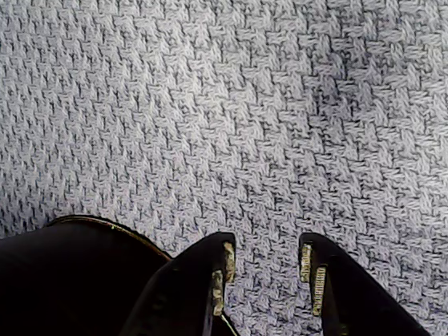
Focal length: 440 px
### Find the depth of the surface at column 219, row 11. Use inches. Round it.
I'd estimate 6 inches.

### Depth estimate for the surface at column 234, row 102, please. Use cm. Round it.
Roughly 16 centimetres from the viewpoint.

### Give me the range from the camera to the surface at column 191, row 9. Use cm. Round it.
About 15 centimetres from the camera.

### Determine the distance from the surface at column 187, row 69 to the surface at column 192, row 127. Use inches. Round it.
Estimated: 1 inch.

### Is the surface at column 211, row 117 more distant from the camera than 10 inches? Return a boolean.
False

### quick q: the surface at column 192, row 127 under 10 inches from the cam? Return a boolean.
True

